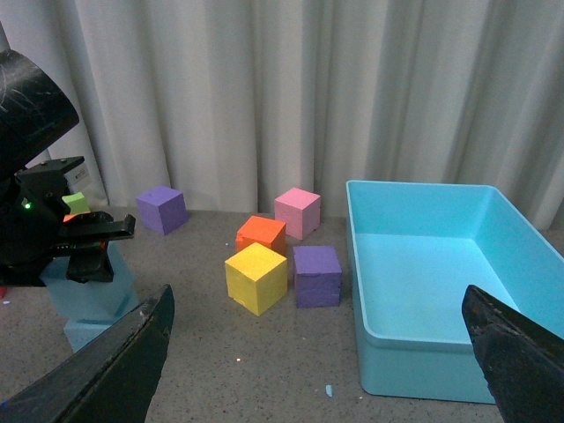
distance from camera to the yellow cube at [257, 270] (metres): 0.446
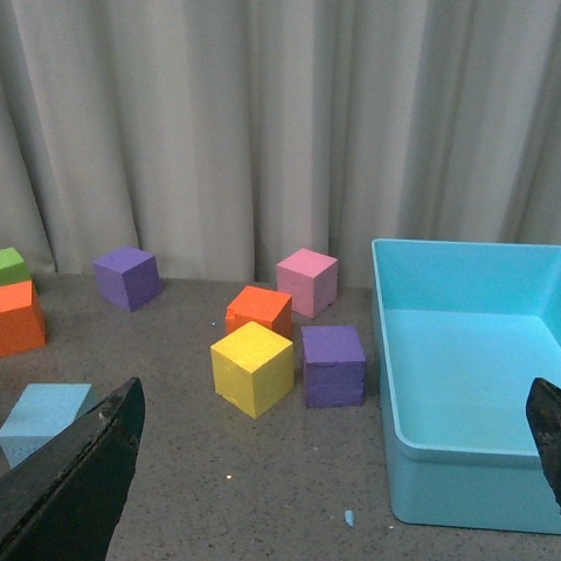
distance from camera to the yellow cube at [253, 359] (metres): 0.446
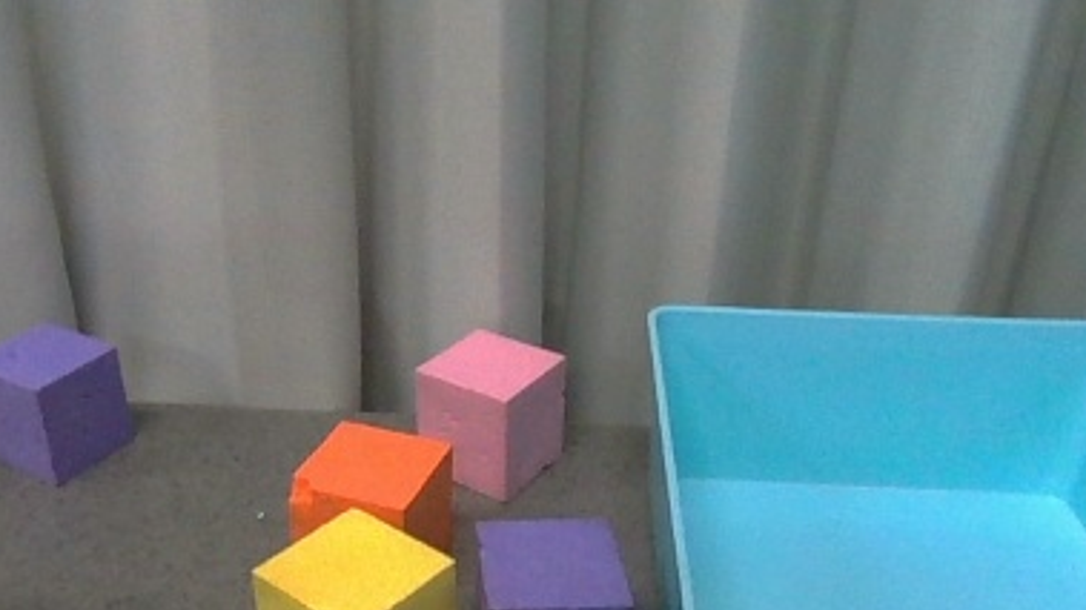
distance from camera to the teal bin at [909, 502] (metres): 0.611
